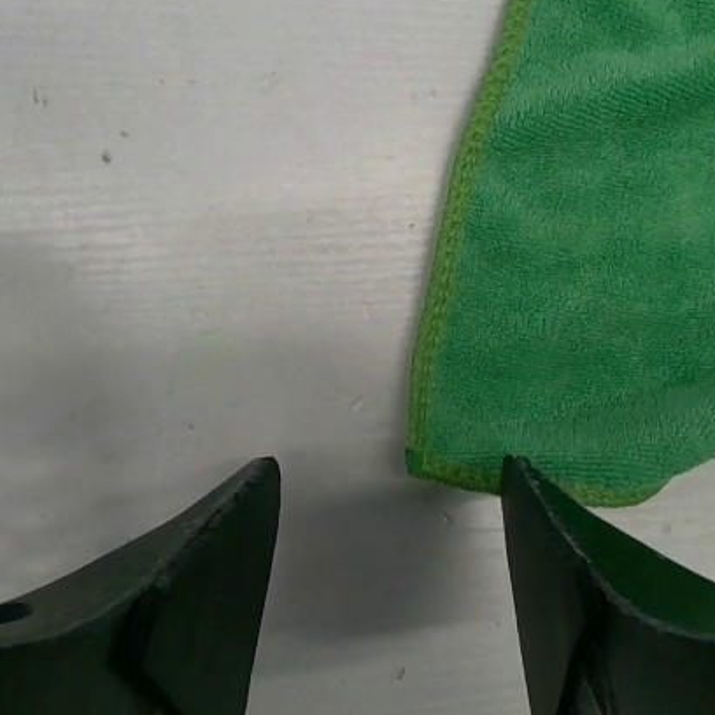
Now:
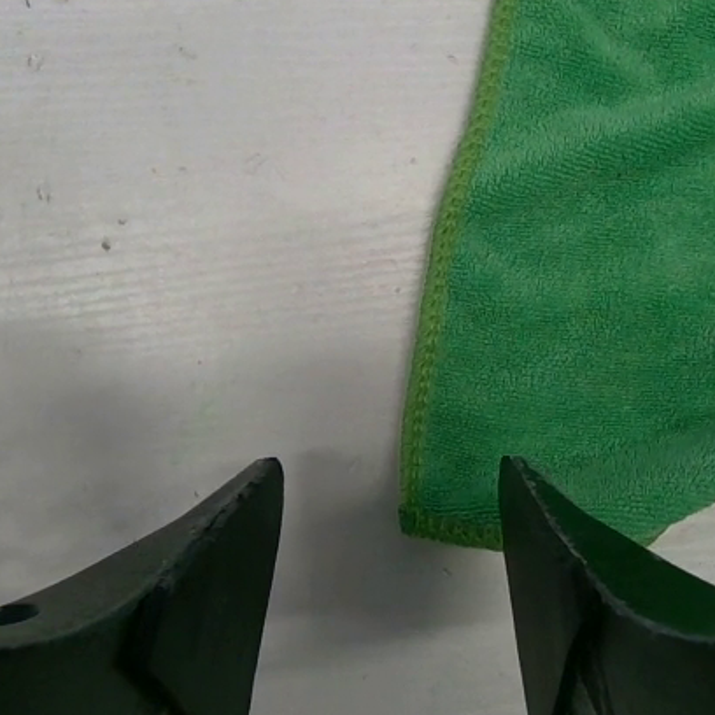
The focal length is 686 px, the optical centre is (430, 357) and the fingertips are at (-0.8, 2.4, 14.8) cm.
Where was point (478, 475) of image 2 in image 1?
[485, 420]
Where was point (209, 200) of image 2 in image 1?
[219, 117]
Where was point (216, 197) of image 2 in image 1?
[227, 114]
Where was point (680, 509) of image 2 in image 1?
[688, 459]
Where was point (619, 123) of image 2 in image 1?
[645, 68]
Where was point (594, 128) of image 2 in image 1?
[620, 71]
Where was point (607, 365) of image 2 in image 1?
[618, 313]
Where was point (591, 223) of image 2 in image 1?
[610, 169]
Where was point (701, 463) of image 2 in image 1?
[711, 415]
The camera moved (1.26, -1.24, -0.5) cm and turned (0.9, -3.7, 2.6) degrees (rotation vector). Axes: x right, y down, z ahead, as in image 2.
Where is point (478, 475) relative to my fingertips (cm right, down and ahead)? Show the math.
In image 1: (485, 420)
Lens distortion: small
With the camera's turn undone = (485, 420) rotated by (-0.9, 3.7, -2.6) degrees = (533, 428)
Disparity in x = 533 - 478 = 55 px
Pixels from centre = 533 - 430 = 103 px
Depth = (focal length × move right - pixels from centre × move ahead) / disparity = (686 × 1.26 - 103 × (-0.5)) / 55 = (864.36 - (-51.5)) / 55 = 915.86 / 55 = 16.7 cm
Right of the camera = (x - centre x) × depth / focal length = (478 - 430) × 16.7 / 686 = 1.2 cm
Down from the camera = (y - centre y) × depth / focal length = (475 - 357) × 16.7 / 686 = 2.9 cm
Offset = (right, down, depth) - fingertips = (1.2, 2.9, 16.7) - (-0.8, 2.4, 14.8) = (2.0, 0.5, 1.9) cm
Between the fingers? maybe
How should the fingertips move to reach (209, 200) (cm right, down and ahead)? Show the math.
In image 1: (219, 117)
Lens distortion: small
With the camera's turn undone = (219, 117) rotated by (-0.9, 3.7, -2.6) degrees = (257, 142)
Disparity in y = 142 - 200 = -58 px
Pixels from centre = 142 - 357 = -215 px
Depth = (focal length × move down - pixels from centre × move ahead) / disparity = (686 × (-1.24) - (-215) × (-0.5)) / (-58) = (-850.64 - 107.5) / (-58) = -958.14 / (-58) = 16.5 cm
Right of the camera = (x - centre x) × depth / focal length = (209 - 430) × 16.5 / 686 = -5.3 cm
Down from the camera = (y - centre y) × depth / focal length = (200 - 357) × 16.5 / 686 = -3.8 cm
Offset = (right, down, depth) - fingertips = (-5.3, -3.8, 16.5) - (-0.8, 2.4, 14.8) = (-4.5, -6.2, 1.7) cm
Between the fingers? no
